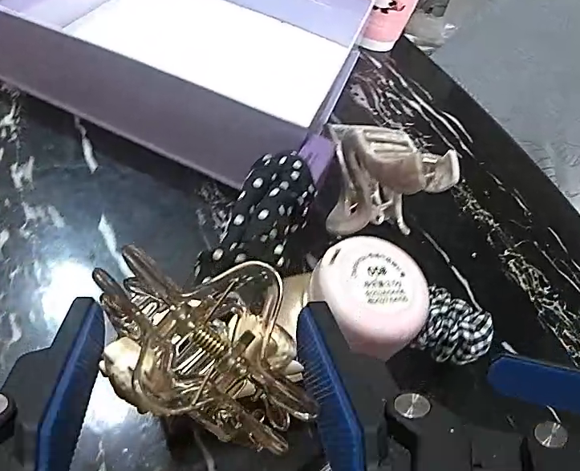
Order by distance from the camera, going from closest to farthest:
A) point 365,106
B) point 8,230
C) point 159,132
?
1. point 8,230
2. point 159,132
3. point 365,106

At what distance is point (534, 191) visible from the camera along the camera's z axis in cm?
38.4

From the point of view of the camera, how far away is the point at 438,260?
0.300 metres

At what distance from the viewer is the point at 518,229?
13.52 inches

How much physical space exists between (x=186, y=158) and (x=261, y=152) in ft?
0.165

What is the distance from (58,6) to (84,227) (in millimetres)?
202

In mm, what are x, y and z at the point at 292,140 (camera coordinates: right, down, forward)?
(2, -49, 252)

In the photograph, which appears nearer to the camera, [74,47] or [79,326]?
[79,326]

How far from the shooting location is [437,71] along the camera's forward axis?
46.7 cm

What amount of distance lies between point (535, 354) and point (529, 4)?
2.626ft

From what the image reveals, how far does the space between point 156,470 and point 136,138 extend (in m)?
0.194

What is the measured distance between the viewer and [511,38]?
0.838 meters

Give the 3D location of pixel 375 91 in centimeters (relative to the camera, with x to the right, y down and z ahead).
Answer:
(7.5, -12.0, 40.3)

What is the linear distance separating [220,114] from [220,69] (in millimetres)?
120

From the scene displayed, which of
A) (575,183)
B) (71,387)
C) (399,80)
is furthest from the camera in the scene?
(575,183)

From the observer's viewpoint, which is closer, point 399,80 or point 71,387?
point 71,387

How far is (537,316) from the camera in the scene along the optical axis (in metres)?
0.295

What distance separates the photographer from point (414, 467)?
0.236 ft

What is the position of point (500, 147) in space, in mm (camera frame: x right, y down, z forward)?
(191, -73, 409)

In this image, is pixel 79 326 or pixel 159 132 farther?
pixel 159 132

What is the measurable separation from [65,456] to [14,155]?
0.232 m

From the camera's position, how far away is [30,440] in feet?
0.225

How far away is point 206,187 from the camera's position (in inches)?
11.10
